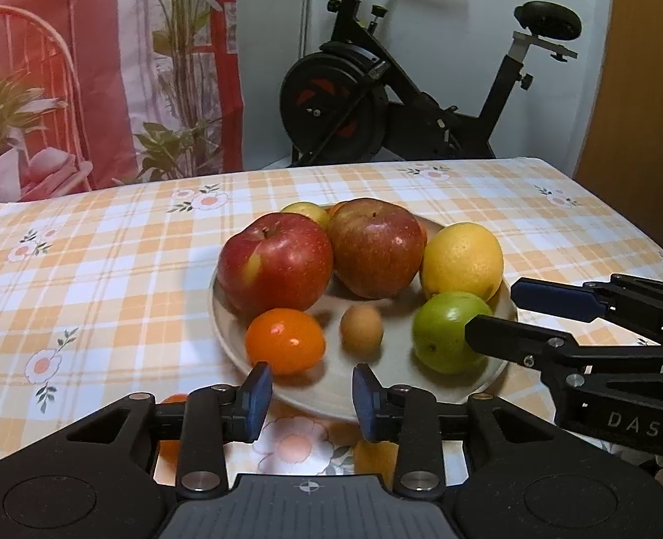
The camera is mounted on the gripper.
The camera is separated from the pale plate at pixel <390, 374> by 20.6 cm.
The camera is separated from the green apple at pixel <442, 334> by 18.7 cm.
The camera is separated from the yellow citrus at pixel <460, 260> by 21.9 cm.
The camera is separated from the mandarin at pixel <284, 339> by 18.7 cm.
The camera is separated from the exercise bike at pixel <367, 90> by 116.5 cm.
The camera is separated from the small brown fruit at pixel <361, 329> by 20.4 cm.
